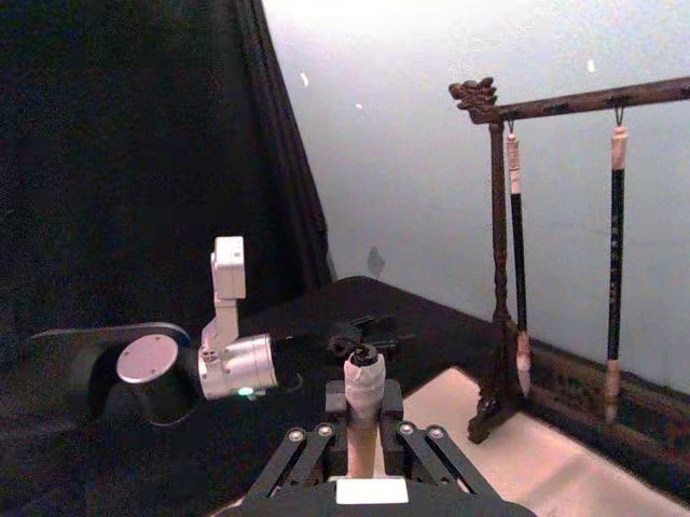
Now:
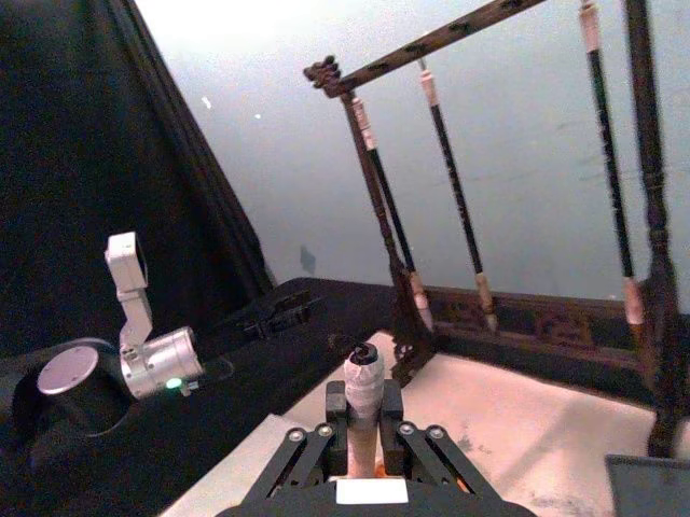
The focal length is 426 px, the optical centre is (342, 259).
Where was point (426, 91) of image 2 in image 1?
[613, 150]
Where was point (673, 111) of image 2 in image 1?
out of view
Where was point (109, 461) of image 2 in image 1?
[159, 435]
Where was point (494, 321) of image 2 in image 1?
[613, 412]
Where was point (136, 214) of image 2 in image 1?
[216, 177]
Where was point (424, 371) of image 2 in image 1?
[503, 429]
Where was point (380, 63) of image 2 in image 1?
[558, 102]
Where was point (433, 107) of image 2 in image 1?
[616, 171]
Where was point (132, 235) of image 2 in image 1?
[239, 240]
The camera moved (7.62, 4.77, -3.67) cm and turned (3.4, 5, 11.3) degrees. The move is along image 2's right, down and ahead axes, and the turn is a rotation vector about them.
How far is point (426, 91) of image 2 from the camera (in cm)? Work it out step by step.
Same point in image 1: (613, 150)
Lens distortion: small
Without the rotation = (613, 150) rotated by (-3.4, -5, -11.3) degrees = (538, 137)
Shift in x = 538 - 426 = 112 px
Pixels from centre = 538 - 342 = 196 px
Depth = (focal length · move right - pixels from centre · move ahead) / shift = (426 · 7.62 - 196 · (-3.67)) / 112 = (3246.12 - (-719.32)) / 112 = 3965.44 / 112 = 35.4 cm
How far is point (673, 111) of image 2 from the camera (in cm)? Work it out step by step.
Same point in image 1: out of view, so can't triangulate
Depth by eye ≈ 37.4 cm
